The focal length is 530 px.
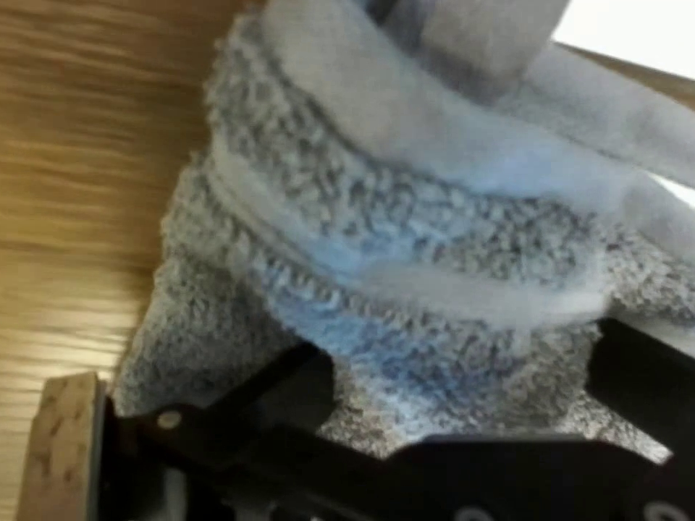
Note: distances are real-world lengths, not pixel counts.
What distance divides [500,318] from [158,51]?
0.296ft

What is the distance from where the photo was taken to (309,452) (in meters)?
0.087

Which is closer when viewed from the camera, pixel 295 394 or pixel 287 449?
pixel 287 449

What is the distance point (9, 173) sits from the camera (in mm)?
108

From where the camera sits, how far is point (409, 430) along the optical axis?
0.455 ft

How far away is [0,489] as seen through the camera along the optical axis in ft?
0.508

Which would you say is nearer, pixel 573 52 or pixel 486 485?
pixel 486 485

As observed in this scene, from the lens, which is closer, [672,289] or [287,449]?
[287,449]

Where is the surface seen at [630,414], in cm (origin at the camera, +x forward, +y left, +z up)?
(12.8, -6.9, -3.7)

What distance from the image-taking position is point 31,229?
0.114 metres

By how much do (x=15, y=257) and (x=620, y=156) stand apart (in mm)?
133

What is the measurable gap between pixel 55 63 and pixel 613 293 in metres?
0.129

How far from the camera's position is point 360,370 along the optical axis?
126 mm

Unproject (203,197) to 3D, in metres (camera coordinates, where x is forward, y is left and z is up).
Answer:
(0.112, 0.030, 0.013)

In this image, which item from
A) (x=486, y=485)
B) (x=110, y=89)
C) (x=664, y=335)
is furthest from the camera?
(x=664, y=335)

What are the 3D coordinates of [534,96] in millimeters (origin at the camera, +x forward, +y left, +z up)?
(107, -38, 33)

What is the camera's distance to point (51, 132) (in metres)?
0.105

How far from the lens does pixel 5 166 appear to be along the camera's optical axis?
10.7 cm

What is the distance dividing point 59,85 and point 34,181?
0.069 ft

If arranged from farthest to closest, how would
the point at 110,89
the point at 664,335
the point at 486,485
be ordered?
the point at 664,335 > the point at 110,89 > the point at 486,485

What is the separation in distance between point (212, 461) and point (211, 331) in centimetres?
3.7

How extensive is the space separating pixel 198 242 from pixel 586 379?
0.331 ft

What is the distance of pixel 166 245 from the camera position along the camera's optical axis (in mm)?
119
